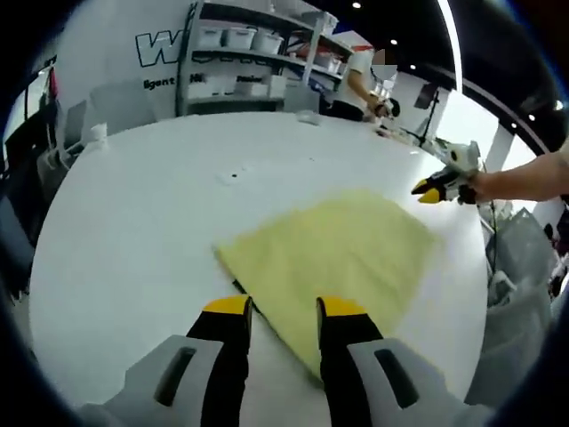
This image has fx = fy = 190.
Prompt: How far is point x=160, y=240 from where the picture was taken?
1. 2.5 inches
2. 8.1 inches
3. 4.5 inches
Response: 2

Prompt: Which sits closer to the camera, the white table at x=134, y=204 or point x=303, y=100, in this frame?
1. point x=303, y=100
2. the white table at x=134, y=204
Response: 2

Prompt: what is distance of point x=273, y=328 to the camera
1. 6.2 inches
2. 3.9 inches
3. 2.4 inches
Response: 1

Prompt: Can you tell me which is farther away, point x=206, y=158 or point x=359, y=58?
1. point x=359, y=58
2. point x=206, y=158
Response: 1

Prompt: Report the depth value at point x=290, y=197.
1. 13.1 inches
2. 7.2 inches
Response: 1

Prompt: I want to know how far point x=176, y=298 is from the camera.
1. 6.2 inches
2. 4.2 inches
Response: 1

